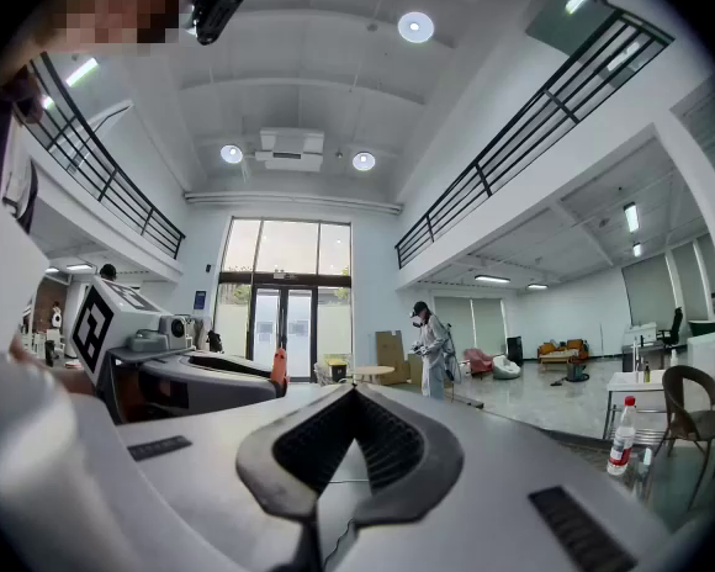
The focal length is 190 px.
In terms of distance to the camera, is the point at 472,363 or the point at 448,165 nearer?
the point at 448,165

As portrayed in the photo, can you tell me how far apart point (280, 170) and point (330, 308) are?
152.96 inches

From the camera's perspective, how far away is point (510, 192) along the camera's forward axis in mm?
1654

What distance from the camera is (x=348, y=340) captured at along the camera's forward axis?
4.277 meters

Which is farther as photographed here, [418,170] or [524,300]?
[524,300]

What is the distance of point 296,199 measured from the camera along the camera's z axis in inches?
172.20

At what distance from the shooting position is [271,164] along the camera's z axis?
370.0 cm

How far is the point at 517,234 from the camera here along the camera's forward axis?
233.7 cm

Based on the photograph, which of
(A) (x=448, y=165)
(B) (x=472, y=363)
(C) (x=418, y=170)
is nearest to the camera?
(A) (x=448, y=165)

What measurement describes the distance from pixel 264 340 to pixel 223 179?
14.516 feet

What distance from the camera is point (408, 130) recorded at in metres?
3.375

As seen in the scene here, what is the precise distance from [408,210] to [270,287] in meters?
3.906

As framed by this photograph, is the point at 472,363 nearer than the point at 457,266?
No

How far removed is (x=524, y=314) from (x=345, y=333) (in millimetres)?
5894

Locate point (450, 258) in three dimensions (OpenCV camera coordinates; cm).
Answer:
(150.0, -45.3, 281.0)

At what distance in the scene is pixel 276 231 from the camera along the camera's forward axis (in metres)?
4.549

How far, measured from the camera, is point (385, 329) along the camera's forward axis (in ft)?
14.152

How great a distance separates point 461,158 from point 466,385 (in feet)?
15.563

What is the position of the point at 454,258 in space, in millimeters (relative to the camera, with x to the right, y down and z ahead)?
(1567, -456, 2810)

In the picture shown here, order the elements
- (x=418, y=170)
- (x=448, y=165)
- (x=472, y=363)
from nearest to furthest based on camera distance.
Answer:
(x=448, y=165) → (x=418, y=170) → (x=472, y=363)

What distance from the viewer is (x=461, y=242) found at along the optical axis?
2.523m

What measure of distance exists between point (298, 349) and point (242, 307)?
164.2 centimetres

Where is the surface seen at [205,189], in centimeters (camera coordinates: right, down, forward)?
(-408.7, -264.2, 387.6)
